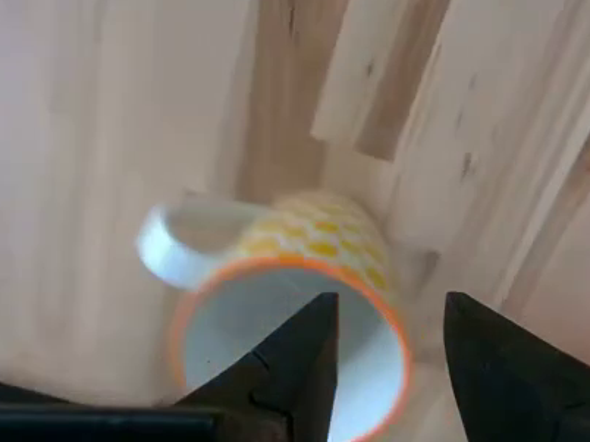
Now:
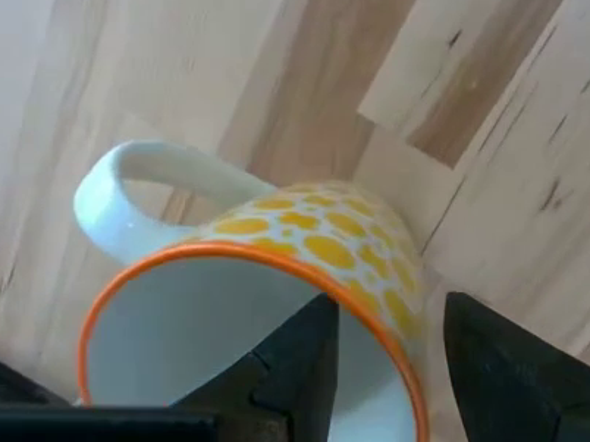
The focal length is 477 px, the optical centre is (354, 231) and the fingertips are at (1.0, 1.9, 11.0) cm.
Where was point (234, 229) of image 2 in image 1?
[258, 249]
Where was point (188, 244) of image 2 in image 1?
[233, 266]
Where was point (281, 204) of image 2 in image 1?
[279, 223]
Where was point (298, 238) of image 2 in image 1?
[300, 244]
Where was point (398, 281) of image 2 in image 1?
[371, 257]
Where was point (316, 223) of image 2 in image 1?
[307, 231]
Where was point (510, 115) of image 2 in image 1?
[422, 114]
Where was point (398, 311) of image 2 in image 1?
[375, 277]
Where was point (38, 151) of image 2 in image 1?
[62, 217]
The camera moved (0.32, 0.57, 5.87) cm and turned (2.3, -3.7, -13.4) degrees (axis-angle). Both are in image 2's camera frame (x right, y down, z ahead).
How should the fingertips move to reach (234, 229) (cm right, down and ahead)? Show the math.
Match in image 1: (258, 249)
Lens distortion: small
Corrected for the turn = (258, 249) rotated by (-2.3, 3.7, 13.4) degrees = (286, 249)
Disparity in x = 286 - 234 = 52 px
Pixels from centre = 286 - 354 = -68 px
Depth = (focal length · move right - pixels from centre · move ahead) / disparity = (477 · 0.32 - (-68) · 5.87) / 52 = (152.64 - (-399.16)) / 52 = 551.8 / 52 = 10.6 cm
Right of the camera = (x - centre x) · depth / focal length = (234 - 354) · 10.6 / 477 = -2.7 cm
Down from the camera = (y - centre y) · depth / focal length = (229 - 231) · 10.6 / 477 = 0.0 cm
From the fingertips = (right, down, depth) - fingertips = (-2.7, 0.0, 10.6) - (1.0, 1.9, 11.0) = (-3.7, -1.9, -0.4) cm
If I closed now, would that point be between the fingertips? no
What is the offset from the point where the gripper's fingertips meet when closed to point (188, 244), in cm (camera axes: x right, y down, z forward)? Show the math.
Match in image 1: (233, 266)
Lens distortion: small
Corrected for the turn = (233, 266) rotated by (-2.3, 3.7, 13.4) degrees = (258, 259)
Disparity in x = 258 - 188 = 70 px
Pixels from centre = 258 - 354 = -96 px
Depth = (focal length · move right - pixels from centre · move ahead) / disparity = (477 · 0.32 - (-96) · 5.87) / 70 = (152.64 - (-563.52)) / 70 = 716.16 / 70 = 10.2 cm
Right of the camera = (x - centre x) · depth / focal length = (188 - 354) · 10.2 / 477 = -3.5 cm
Down from the camera = (y - centre y) · depth / focal length = (244 - 231) · 10.2 / 477 = 0.3 cm
From the fingertips = (right, down, depth) - fingertips = (-3.5, 0.3, 10.2) - (1.0, 1.9, 11.0) = (-4.5, -1.6, -0.8) cm
If I closed now, would that point be between the fingertips? no
